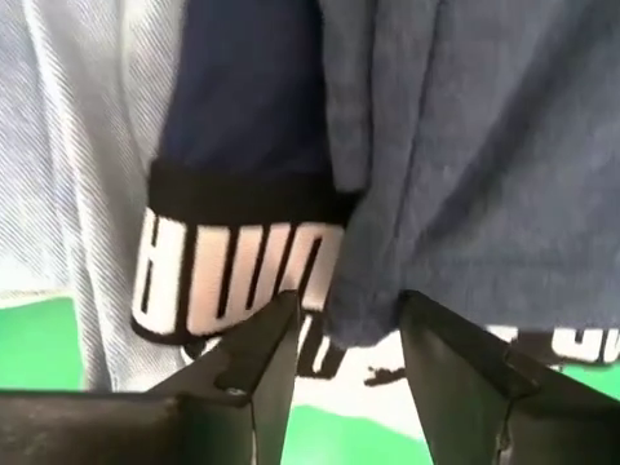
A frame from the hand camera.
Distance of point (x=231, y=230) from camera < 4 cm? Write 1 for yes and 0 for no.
0
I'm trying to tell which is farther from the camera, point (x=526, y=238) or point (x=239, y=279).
point (x=526, y=238)
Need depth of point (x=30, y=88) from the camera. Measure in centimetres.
10.1
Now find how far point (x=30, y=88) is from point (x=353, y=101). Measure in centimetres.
8.0
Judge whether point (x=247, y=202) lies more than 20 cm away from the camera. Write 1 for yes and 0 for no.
0
